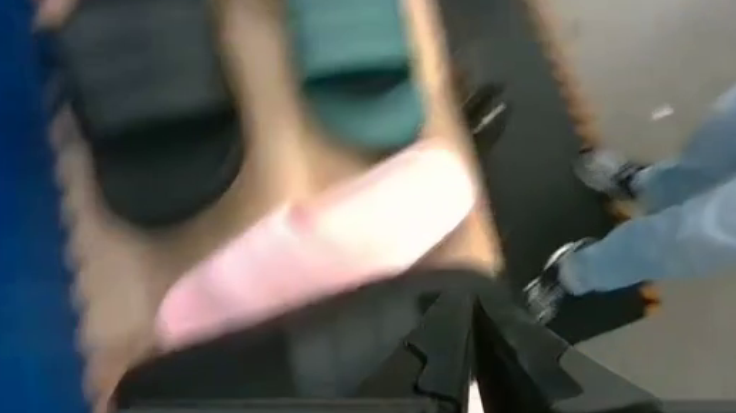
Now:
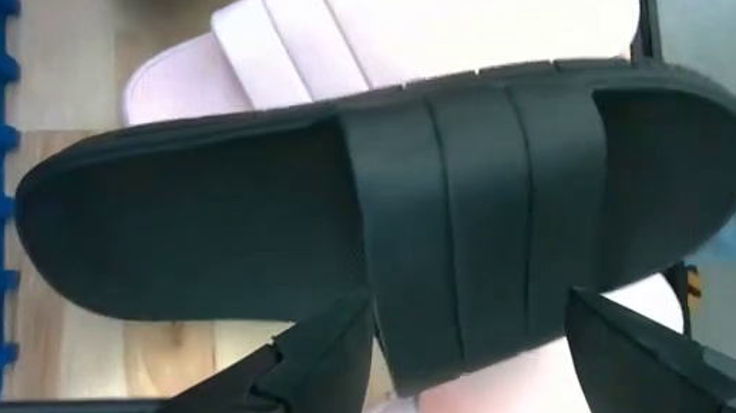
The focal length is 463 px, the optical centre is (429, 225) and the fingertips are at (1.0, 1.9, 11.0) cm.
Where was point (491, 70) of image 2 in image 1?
[366, 288]
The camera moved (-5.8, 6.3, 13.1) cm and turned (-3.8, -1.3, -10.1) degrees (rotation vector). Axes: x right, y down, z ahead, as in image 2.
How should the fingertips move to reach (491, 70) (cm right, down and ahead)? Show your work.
In image 1: (366, 288)
Lens distortion: small
Without the rotation = (366, 288) rotated by (3.8, 1.3, 10.1) degrees = (370, 246)
Shift in y = 246 - 70 = 176 px
Pixels from centre = 246 - 225 = 21 px
Depth = (focal length * move down - pixels from centre * move ahead) / shift = (463 * 6.3 - 21 * 13.1) / 176 = (2916.9 - 275.1) / 176 = 2641.8 / 176 = 15.0 cm
Right of the camera = (x - centre x) * depth / focal length = (491 - 429) * 15.0 / 463 = 2.0 cm
Down from the camera = (y - centre y) * depth / focal length = (70 - 225) * 15.0 / 463 = -5.0 cm
From the fingertips = (right, down, depth) - fingertips = (2.0, -5.0, 15.0) - (1.0, 1.9, 11.0) = (1.0, -6.9, 4.0) cm
Between the fingers? no
